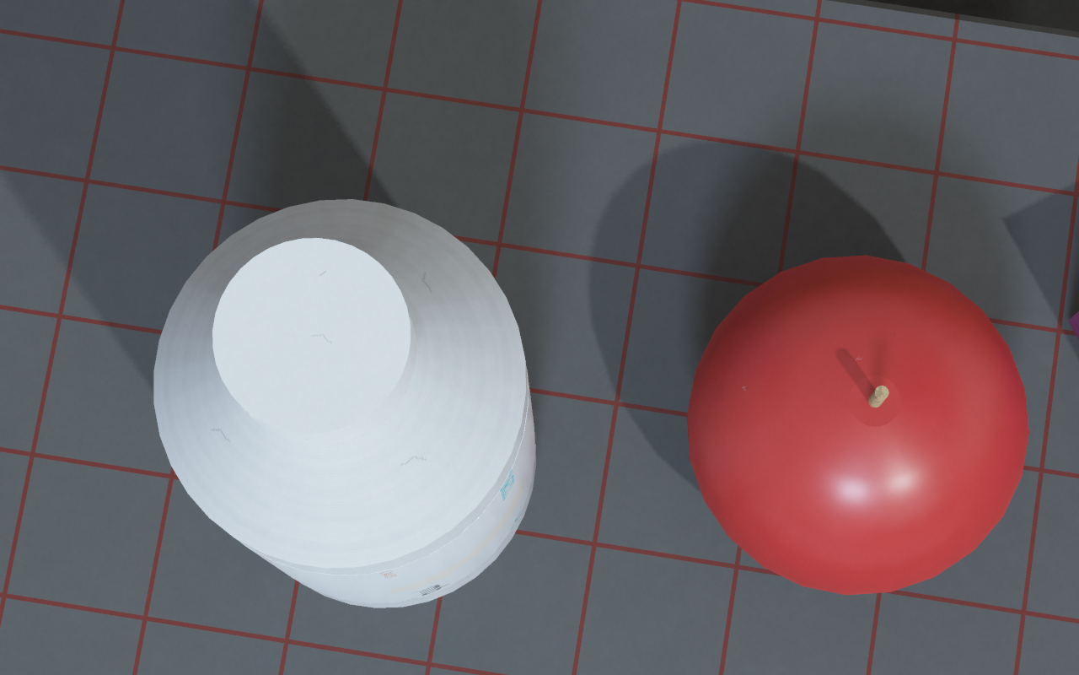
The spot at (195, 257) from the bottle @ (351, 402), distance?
160 mm
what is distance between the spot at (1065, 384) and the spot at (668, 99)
103 mm
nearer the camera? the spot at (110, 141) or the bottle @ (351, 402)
the bottle @ (351, 402)
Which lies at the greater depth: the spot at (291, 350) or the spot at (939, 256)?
the spot at (939, 256)
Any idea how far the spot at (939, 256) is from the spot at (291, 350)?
192 mm
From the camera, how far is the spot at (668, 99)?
517 mm
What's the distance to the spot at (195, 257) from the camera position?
513 mm
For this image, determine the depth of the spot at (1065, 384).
505 mm
